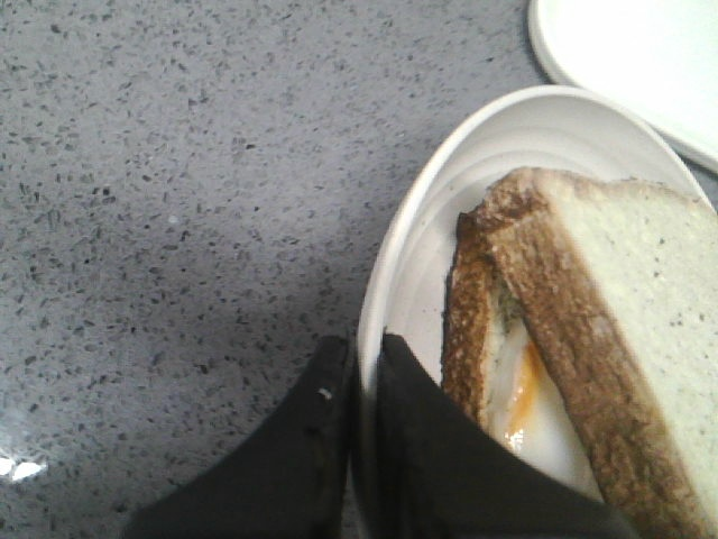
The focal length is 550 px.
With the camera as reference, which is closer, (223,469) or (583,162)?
(223,469)

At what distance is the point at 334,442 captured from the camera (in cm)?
8.5

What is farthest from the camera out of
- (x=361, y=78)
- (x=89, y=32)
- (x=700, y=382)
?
(x=361, y=78)

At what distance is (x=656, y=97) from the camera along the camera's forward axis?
262 mm

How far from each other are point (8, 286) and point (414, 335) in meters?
0.111

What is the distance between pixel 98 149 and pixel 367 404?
114 mm

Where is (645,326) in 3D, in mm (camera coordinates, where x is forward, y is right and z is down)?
(142, 73, 21)

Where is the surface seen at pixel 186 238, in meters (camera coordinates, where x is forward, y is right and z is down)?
(0.169, -0.053, -0.002)

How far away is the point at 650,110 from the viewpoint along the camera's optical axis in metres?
0.258

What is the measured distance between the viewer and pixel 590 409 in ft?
0.453

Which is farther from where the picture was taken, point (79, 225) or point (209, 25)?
point (209, 25)

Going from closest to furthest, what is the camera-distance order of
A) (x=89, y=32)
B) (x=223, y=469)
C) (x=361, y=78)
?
(x=223, y=469)
(x=89, y=32)
(x=361, y=78)

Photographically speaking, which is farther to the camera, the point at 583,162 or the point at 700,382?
the point at 583,162

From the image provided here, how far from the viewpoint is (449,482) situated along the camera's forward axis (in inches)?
2.62

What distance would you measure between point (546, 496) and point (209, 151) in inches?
5.74

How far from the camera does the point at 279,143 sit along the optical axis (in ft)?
0.613

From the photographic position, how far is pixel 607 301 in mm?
139

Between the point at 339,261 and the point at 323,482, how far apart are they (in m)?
0.118

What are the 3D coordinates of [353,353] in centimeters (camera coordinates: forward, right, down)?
(12.0, -0.1, 2.4)

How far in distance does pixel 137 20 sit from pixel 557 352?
16.2cm

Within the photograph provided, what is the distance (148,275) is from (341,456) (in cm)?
9.4

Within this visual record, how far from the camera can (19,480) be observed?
14.0 centimetres

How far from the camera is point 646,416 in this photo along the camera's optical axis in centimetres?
13.2
